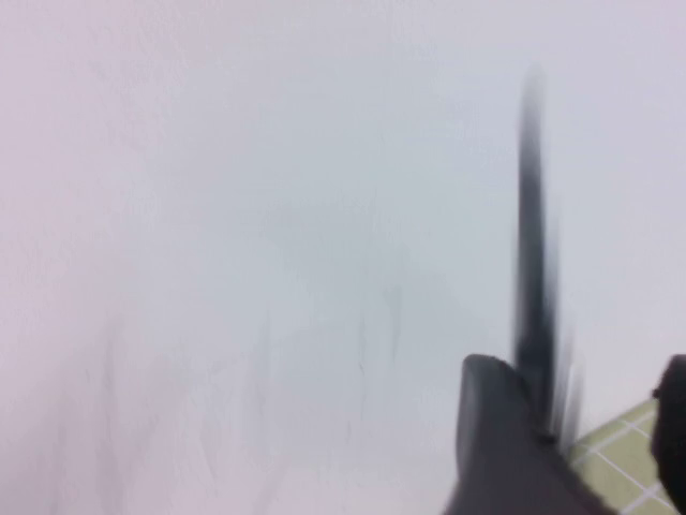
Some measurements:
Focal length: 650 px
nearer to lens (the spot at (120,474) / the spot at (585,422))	The spot at (120,474).
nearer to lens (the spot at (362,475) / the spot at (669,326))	The spot at (362,475).
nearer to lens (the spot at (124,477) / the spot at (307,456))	The spot at (124,477).
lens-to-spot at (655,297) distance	43.2 cm.
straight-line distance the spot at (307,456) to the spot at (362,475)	4.2 cm.
